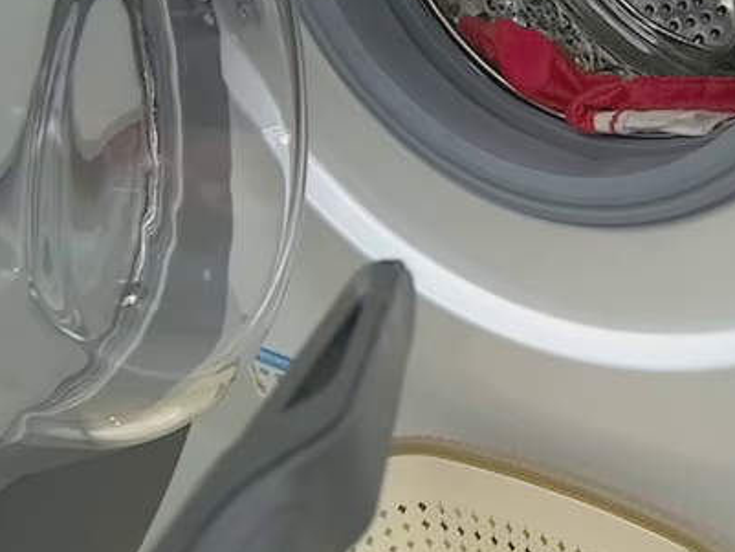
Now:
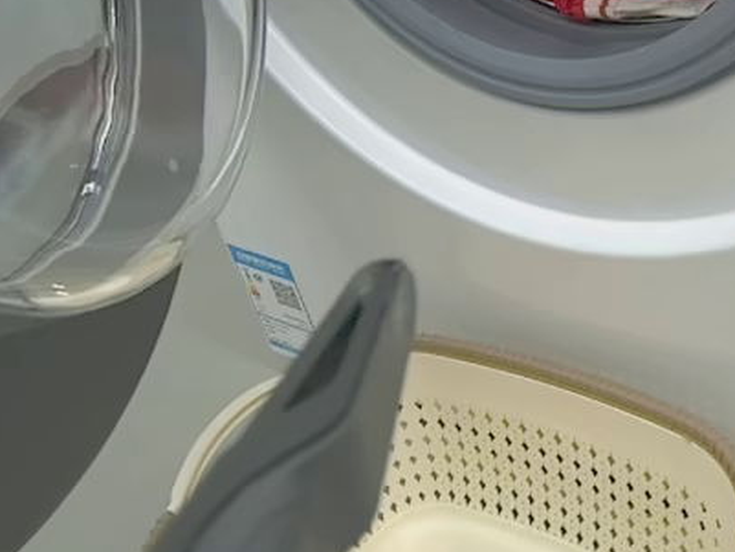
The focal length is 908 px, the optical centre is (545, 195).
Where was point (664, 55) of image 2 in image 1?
[676, 178]
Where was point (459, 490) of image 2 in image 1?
out of view
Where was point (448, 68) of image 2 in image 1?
[461, 180]
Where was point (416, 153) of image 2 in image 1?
[428, 258]
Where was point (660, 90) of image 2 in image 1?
[669, 211]
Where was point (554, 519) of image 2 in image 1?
out of view
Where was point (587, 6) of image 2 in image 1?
[597, 121]
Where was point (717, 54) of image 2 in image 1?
[728, 178]
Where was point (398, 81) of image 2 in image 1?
[412, 189]
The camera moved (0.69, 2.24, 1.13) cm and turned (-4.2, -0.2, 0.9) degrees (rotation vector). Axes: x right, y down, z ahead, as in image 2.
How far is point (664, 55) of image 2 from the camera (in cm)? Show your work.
Same point in image 1: (676, 178)
Lens distortion: small
Corrected for the turn = (676, 178) rotated by (4.2, 0.2, -0.9) degrees = (679, 109)
Shift in y = 109 - 55 = 54 px
Pixels from centre = 109 - 195 = -86 px
Depth = (focal length × move down - pixels from centre × move ahead) / shift = (908 × 2.24 - (-86) × 1.13) / 54 = (2033.92 - (-97.18)) / 54 = 2131.1 / 54 = 39.5 cm
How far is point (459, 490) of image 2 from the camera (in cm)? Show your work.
Same point in image 1: out of view, so can't triangulate
Estimated depth ≈ 57.9 cm
